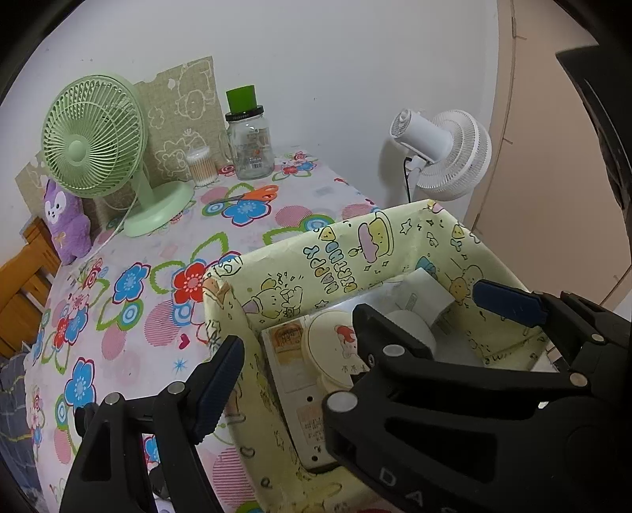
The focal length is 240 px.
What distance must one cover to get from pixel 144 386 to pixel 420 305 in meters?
0.286

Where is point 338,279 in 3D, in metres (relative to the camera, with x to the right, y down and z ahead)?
(0.017, 0.004, 0.201)

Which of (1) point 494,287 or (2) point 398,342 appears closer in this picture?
(2) point 398,342

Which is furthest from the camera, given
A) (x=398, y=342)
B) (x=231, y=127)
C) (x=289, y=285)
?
(x=231, y=127)

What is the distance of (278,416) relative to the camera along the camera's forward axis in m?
0.147

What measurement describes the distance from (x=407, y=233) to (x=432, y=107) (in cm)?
74.4

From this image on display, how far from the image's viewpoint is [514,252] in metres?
0.862

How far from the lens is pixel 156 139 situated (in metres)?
0.390

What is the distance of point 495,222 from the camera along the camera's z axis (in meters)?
0.926

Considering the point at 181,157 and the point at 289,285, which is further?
the point at 181,157

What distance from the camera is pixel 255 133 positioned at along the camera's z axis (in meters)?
0.378

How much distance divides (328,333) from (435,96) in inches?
33.59

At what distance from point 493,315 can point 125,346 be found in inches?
14.99

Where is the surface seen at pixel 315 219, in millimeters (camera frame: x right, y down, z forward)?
(-5, -79, 337)

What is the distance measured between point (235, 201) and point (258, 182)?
70 mm

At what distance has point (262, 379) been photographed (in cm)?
15.5

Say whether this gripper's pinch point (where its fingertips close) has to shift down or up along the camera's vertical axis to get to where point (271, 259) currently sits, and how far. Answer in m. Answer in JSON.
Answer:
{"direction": "up", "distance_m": 0.046}

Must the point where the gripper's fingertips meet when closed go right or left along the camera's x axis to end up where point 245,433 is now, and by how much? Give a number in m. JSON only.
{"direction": "left", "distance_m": 0.032}

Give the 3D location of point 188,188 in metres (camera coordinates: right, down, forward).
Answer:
(-0.270, -0.182, 0.429)

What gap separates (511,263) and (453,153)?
2.456 feet

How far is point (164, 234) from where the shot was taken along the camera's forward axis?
0.353 meters

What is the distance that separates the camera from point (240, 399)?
104 millimetres

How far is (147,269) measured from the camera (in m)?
0.302

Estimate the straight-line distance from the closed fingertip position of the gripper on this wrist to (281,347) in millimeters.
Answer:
67

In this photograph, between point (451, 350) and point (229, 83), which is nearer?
point (451, 350)

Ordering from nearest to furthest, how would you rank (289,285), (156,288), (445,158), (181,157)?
(289,285) < (156,288) < (181,157) < (445,158)

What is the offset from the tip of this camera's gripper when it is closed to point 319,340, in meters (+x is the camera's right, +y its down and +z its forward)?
(0.001, 0.013, 0.046)
